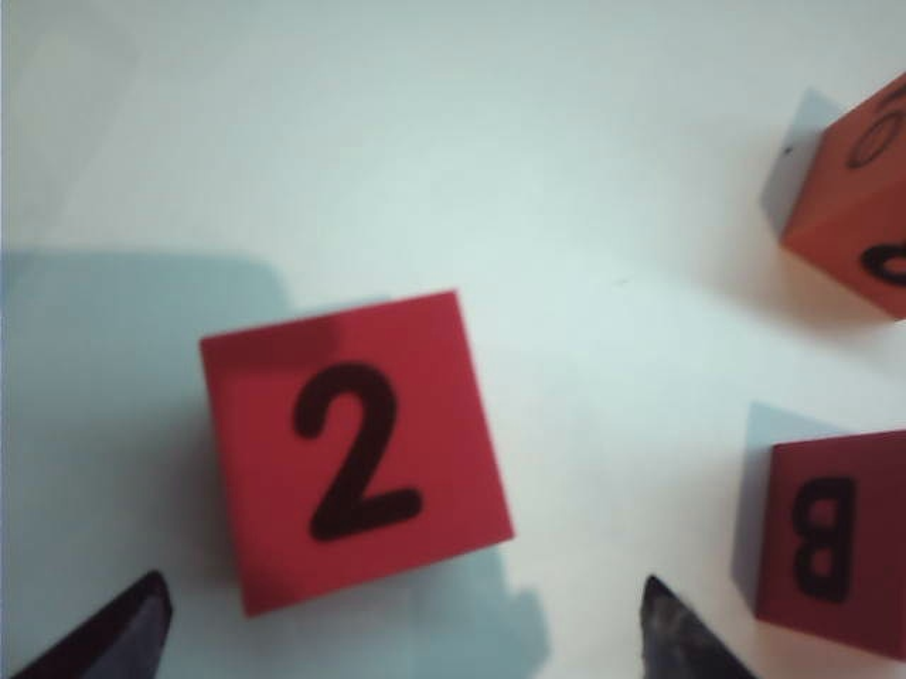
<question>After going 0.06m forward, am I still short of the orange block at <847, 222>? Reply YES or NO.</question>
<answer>YES</answer>
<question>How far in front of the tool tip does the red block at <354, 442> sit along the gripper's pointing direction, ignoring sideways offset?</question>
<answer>3.2cm.</answer>
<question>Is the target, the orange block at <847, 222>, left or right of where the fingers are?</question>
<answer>Right for the orange block at <847, 222>.</answer>
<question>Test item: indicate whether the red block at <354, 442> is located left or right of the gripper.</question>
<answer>Left!</answer>
